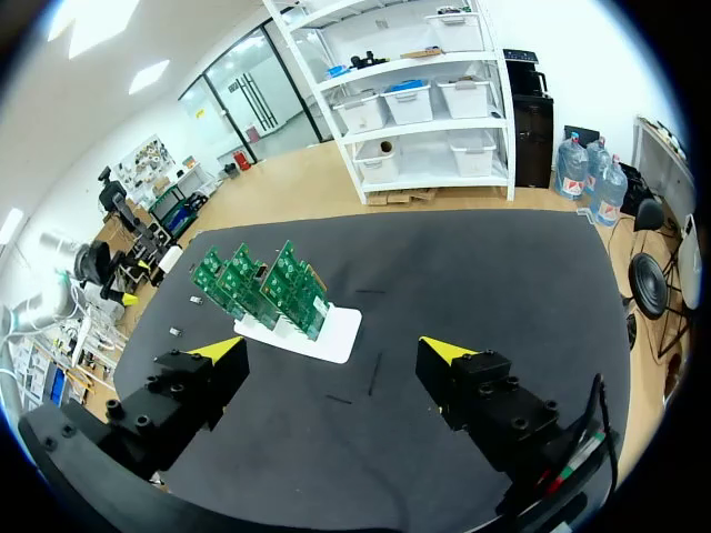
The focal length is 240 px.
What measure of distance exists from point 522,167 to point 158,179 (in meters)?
4.90

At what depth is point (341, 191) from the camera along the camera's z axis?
2051 mm

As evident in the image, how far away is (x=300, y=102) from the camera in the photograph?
2880mm

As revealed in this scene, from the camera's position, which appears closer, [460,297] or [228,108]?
[460,297]

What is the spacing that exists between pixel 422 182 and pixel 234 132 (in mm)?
3792

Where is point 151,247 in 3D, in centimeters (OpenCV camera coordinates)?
(-188.1, -11.4, 178.2)

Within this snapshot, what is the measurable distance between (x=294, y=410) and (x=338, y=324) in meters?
0.13

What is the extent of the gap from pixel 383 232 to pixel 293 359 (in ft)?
0.85

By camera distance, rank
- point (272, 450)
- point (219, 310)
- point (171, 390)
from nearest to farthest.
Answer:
1. point (171, 390)
2. point (272, 450)
3. point (219, 310)

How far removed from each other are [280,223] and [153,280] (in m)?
2.52

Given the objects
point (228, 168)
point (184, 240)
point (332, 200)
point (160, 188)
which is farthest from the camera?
point (228, 168)

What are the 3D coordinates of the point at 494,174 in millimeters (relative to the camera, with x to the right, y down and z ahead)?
(1029, -558, 1244)

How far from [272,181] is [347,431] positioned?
3.10 metres

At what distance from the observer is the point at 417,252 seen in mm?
356

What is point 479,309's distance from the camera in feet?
0.83

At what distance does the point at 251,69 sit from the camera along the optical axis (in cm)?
253.3

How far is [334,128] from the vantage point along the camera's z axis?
54.53 inches

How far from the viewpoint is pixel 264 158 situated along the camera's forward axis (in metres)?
3.97

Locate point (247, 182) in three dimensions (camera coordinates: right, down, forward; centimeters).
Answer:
(-147.2, -120.1, 337.3)

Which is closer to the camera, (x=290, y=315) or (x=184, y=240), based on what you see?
(x=290, y=315)

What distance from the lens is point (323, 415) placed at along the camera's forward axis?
0.24 meters

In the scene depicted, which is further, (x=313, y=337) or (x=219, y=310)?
(x=219, y=310)

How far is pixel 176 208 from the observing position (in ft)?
10.15
